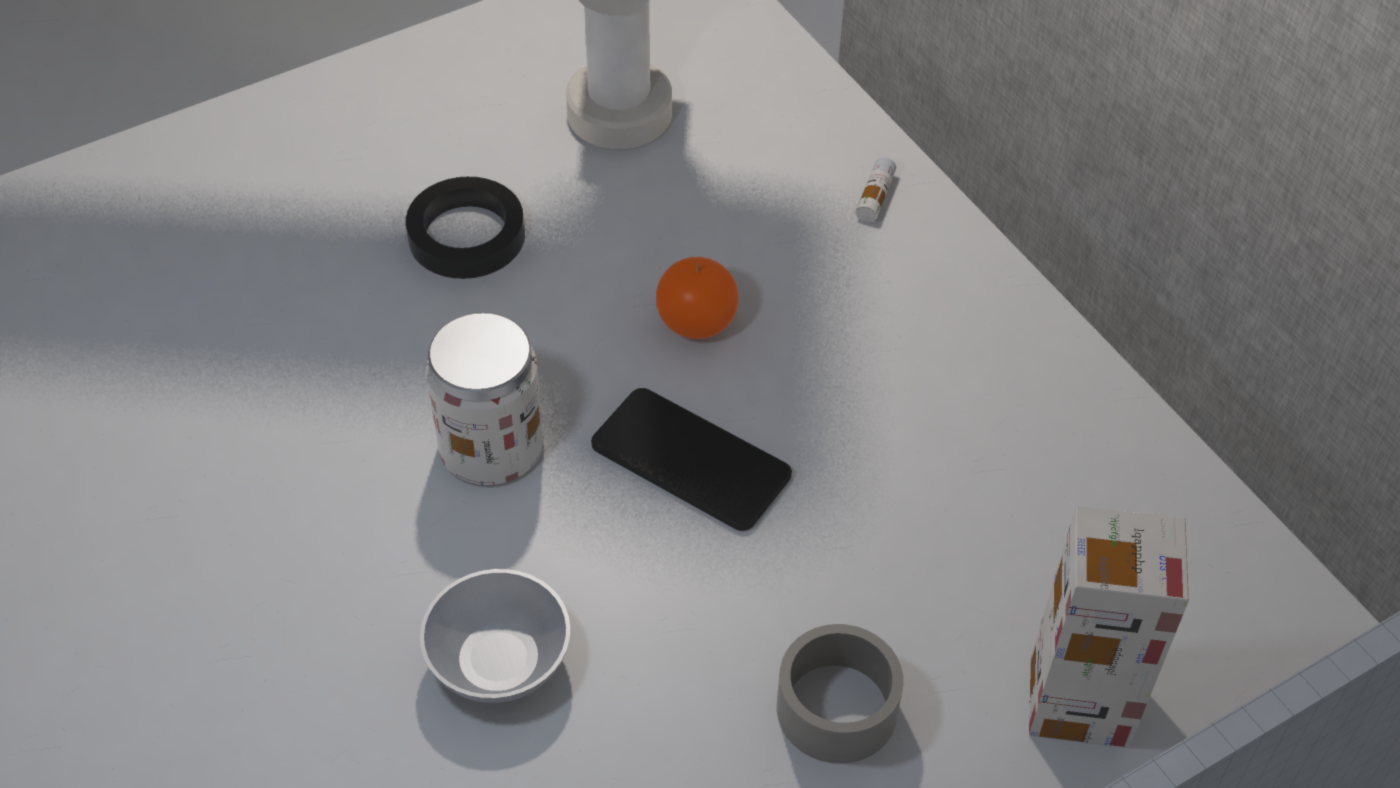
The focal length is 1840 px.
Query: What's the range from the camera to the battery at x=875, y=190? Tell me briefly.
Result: 173 cm, roughly.
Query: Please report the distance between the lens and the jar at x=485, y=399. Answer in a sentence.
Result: Its depth is about 144 cm.
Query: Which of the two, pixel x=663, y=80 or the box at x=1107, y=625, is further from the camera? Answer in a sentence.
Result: Pixel x=663, y=80 is the farther one.
